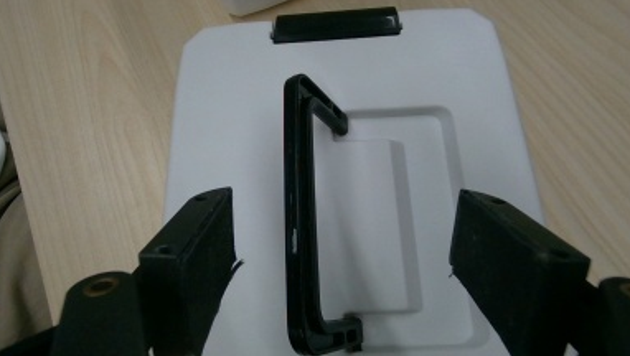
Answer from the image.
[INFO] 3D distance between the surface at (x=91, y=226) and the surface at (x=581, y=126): 28 cm.
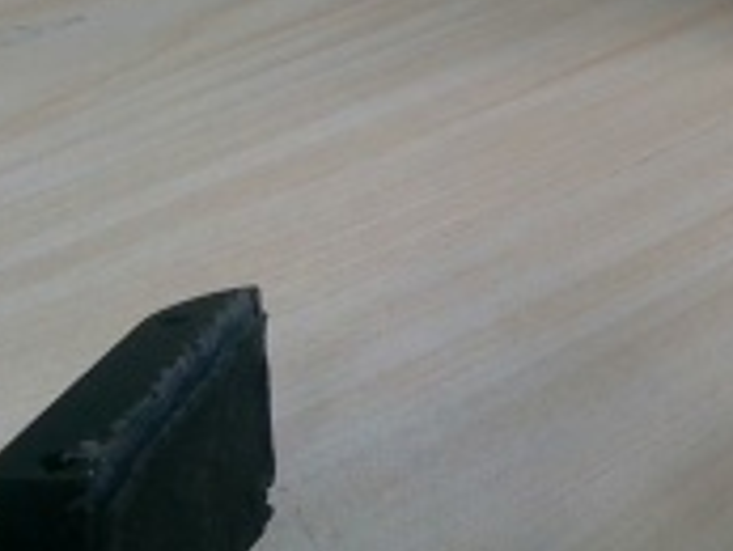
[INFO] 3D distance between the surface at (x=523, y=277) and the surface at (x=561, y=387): 2 cm.
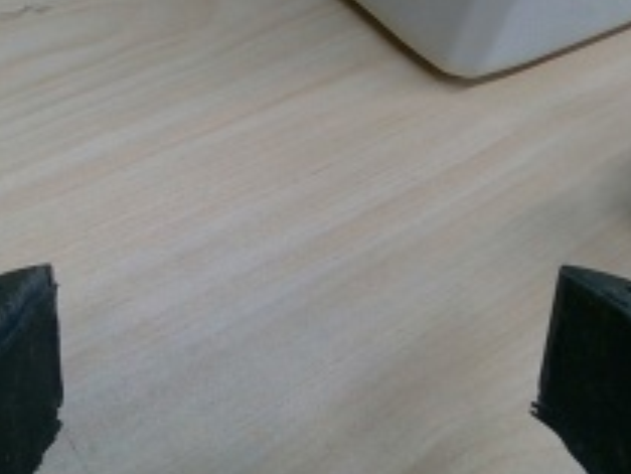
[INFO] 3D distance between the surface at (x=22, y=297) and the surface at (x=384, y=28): 18 cm.
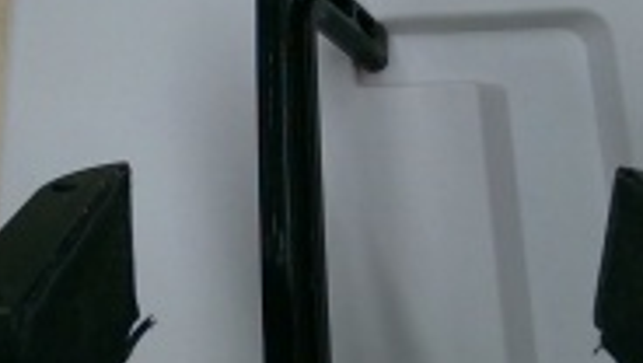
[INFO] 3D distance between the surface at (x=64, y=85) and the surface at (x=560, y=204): 12 cm.
